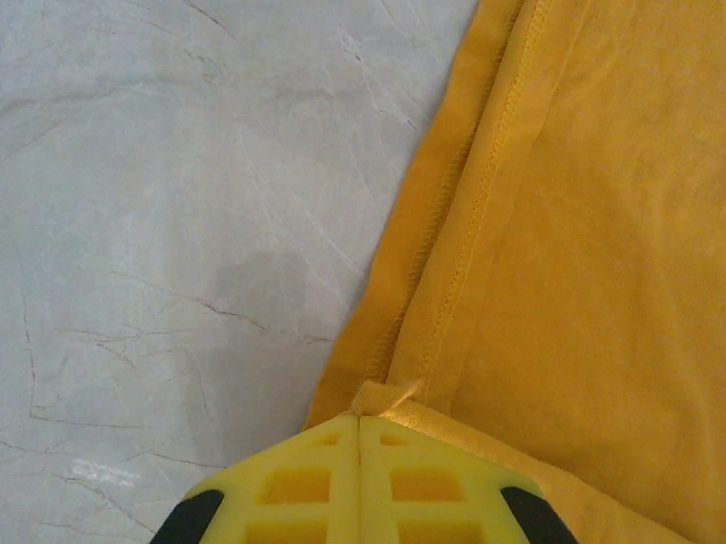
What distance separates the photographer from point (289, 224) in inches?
6.30

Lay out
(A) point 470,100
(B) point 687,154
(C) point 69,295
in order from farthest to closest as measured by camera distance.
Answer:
(B) point 687,154, (A) point 470,100, (C) point 69,295

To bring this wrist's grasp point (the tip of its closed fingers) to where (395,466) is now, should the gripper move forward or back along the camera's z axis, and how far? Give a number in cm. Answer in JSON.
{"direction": "back", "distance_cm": 2.3}

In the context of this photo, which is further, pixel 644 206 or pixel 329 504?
pixel 644 206

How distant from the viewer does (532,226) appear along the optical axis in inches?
6.99

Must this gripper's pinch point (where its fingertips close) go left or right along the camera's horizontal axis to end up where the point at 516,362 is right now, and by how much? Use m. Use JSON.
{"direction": "right", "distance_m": 0.062}

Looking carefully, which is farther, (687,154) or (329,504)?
(687,154)

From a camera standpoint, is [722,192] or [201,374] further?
[722,192]

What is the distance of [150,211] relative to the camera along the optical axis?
15.1cm

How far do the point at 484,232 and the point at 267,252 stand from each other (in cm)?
8.2

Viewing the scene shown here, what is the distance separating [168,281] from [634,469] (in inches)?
7.84

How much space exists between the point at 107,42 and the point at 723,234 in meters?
0.260

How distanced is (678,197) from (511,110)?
90mm

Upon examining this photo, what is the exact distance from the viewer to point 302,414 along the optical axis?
0.159 metres

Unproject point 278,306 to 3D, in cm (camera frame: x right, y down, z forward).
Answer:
(-2.8, 1.2, 15.8)

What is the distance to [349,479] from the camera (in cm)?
6.6

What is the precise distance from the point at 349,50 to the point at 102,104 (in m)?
0.089

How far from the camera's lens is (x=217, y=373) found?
6.05 inches

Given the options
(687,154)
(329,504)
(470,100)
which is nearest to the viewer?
(329,504)

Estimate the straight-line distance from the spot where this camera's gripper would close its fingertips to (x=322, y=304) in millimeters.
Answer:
74

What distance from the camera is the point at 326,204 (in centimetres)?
16.3

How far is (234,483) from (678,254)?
0.677ft

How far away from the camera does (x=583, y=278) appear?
0.595 feet

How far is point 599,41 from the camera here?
0.186m

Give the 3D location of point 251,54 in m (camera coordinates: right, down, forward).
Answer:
(-0.038, -0.078, 0.159)

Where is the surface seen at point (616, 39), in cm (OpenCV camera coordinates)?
(11.1, -10.0, 18.8)

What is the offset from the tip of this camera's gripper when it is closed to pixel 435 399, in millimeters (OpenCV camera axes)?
(27, 9, 65)
